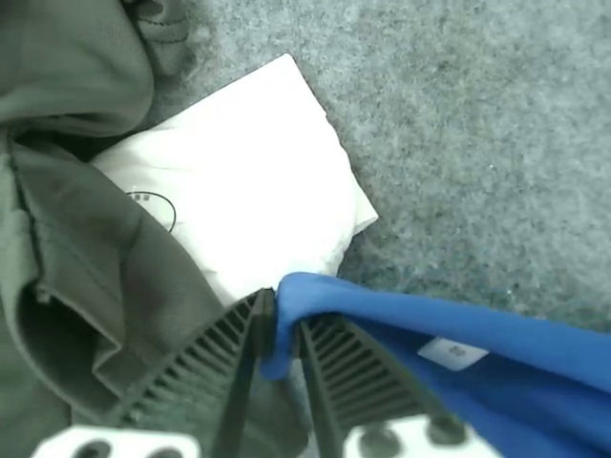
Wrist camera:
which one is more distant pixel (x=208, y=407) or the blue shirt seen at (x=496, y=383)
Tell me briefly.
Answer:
The blue shirt seen at (x=496, y=383).
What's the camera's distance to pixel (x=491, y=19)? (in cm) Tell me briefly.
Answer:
About 16.6 cm from the camera.
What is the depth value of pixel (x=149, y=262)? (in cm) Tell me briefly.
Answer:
I'd estimate 12.6 cm.
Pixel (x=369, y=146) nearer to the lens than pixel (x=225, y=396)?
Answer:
nope
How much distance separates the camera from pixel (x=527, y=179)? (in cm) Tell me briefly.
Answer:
It's 16.0 cm away.
